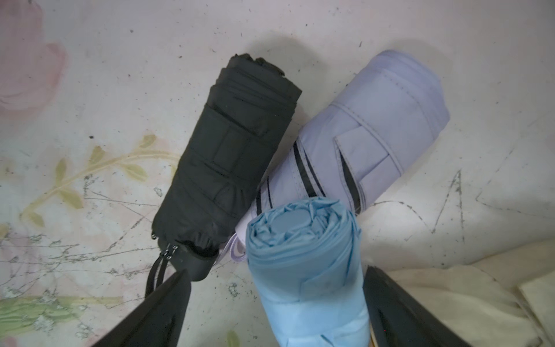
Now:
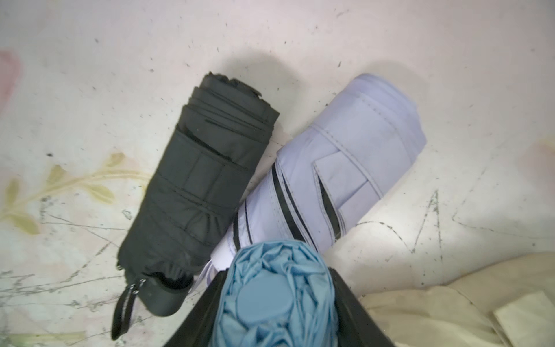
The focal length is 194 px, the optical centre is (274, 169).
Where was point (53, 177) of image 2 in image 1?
[95, 157]
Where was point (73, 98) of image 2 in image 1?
[111, 85]
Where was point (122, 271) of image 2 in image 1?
[156, 239]
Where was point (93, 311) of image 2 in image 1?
[128, 279]
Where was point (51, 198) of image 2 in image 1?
[92, 176]
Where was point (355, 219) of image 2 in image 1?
[375, 195]
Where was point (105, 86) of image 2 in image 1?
[139, 73]
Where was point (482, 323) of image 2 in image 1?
[505, 298]
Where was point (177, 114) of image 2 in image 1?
[204, 96]
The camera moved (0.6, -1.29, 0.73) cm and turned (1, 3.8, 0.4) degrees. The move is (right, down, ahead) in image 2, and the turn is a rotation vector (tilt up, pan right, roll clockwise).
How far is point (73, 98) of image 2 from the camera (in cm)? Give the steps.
Same point in image 1: (111, 85)
Lens distortion: small
Without the rotation = (111, 85) rotated by (-1, -3.8, -0.4) degrees = (88, 85)
Parallax in x = 88 − 73 = 15 px
Pixels from centre = 88 − 274 = -186 px
Depth = (focal length × move right − pixels from centre × move ahead) / parallax = (194 × 0.6 − (-186) × 0.73) / 15 = (116.4 − (-135.78)) / 15 = 252.18 / 15 = 16.8 cm
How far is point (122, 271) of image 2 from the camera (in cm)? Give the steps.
Same point in image 1: (156, 239)
Lens distortion: small, but non-square pixels can throw off triangulation
Estimated depth ≈ 17.3 cm
